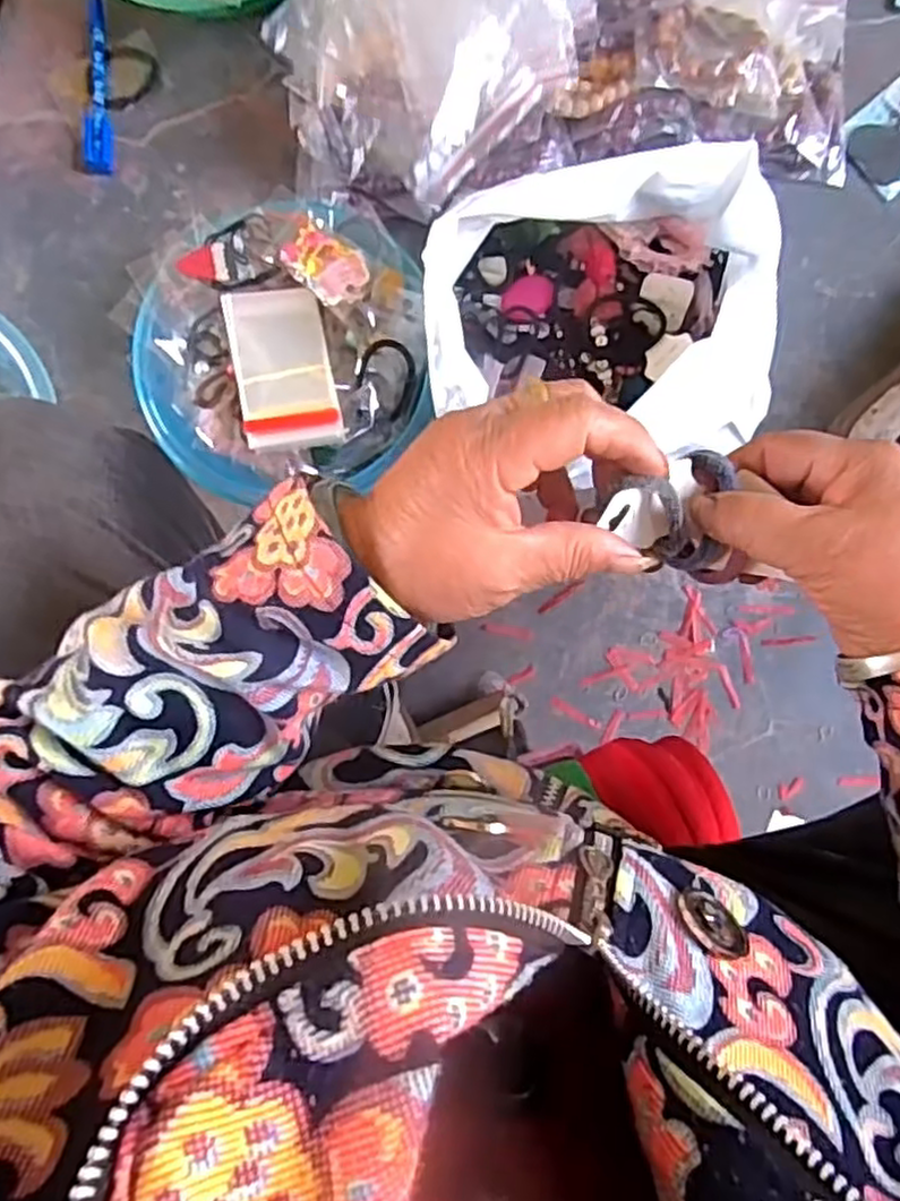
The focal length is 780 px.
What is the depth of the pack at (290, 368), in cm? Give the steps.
Edge pixels: (270, 288), (297, 449)
Physical size ~ 11.7 cm
Size in pixels = sqrt((297 - 270)**2 + (449 - 288)**2) = 163 px
Depth = focal length * physical size / size in pixels = 780 * 11.7 / 163 = 56.0 cm
